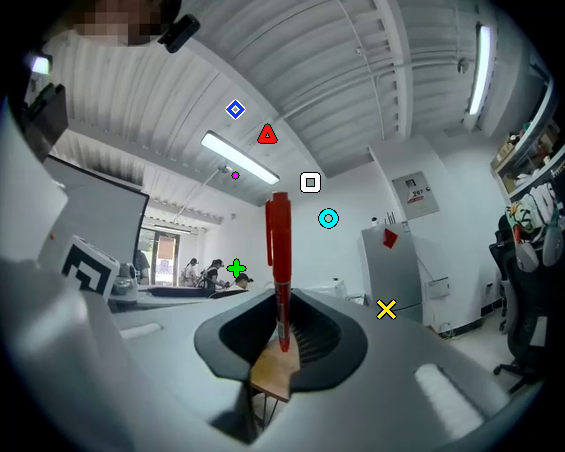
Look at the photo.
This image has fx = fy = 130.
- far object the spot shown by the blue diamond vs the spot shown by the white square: The spot shown by the white square.
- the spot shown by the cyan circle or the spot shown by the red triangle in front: The spot shown by the red triangle.
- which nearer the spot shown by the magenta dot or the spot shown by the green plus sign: The spot shown by the magenta dot.
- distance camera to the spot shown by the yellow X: 0.9 m.
